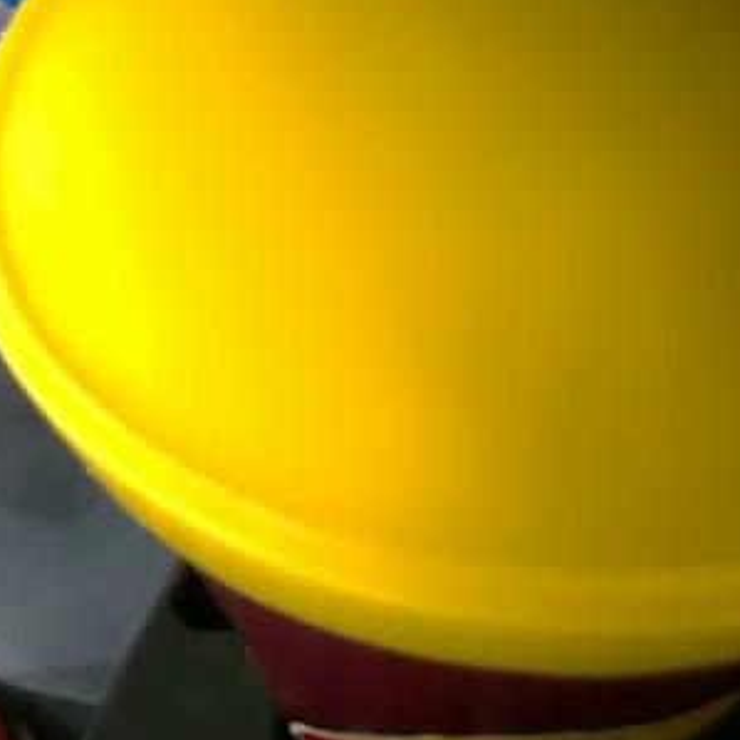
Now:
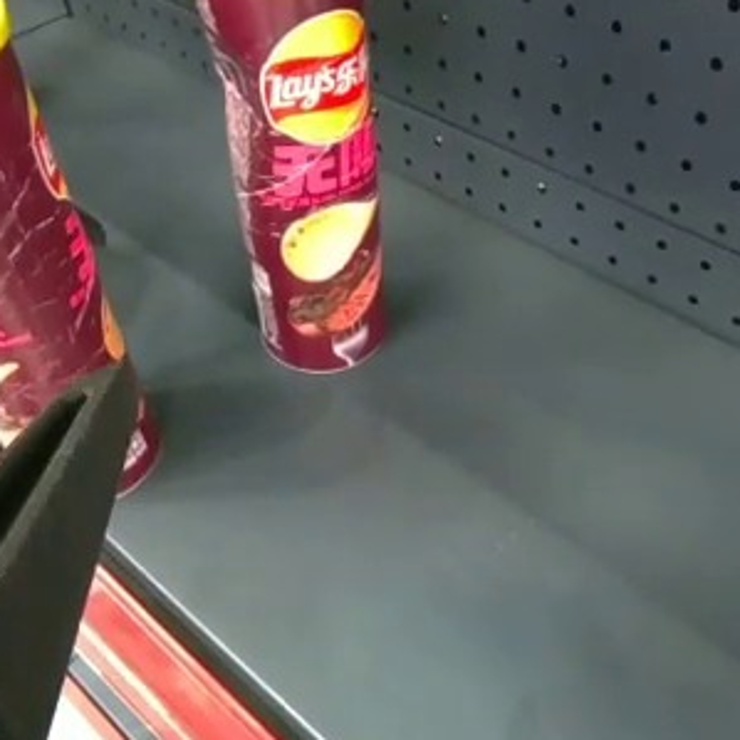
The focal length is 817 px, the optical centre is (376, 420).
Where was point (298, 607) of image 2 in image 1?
out of view
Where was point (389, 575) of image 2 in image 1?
out of view
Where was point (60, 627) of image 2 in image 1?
on the gripper
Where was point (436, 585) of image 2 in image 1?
out of view
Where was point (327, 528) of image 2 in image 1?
out of view
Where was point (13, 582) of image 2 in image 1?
on the gripper
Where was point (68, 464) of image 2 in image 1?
on the gripper
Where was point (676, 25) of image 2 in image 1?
out of view
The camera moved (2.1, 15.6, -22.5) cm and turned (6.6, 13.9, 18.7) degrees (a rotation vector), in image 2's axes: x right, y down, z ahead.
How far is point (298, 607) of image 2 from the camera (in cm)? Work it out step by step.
In image 1: out of view, so can't triangulate
Depth by eye ≈ 32.5 cm
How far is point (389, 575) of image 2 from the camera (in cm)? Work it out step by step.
In image 1: out of view, so can't triangulate
Depth by eye ≈ 33.4 cm
